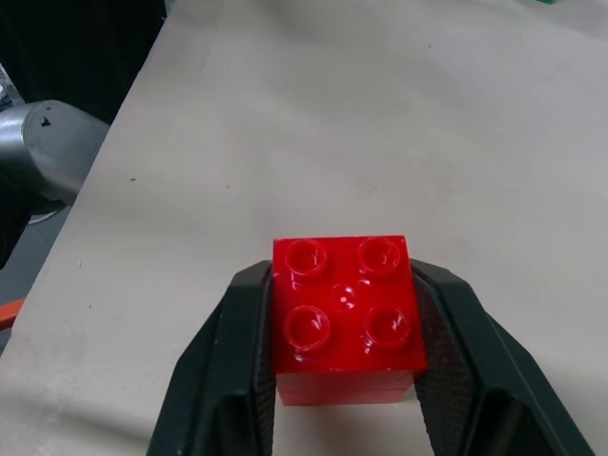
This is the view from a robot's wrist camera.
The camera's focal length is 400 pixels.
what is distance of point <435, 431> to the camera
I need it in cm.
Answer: approx. 7.3 cm
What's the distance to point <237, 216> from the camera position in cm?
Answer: approx. 13.4 cm
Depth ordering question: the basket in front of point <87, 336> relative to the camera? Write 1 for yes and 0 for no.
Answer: No basket in view, so I can't say.
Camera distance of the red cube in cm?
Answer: approx. 8.0 cm
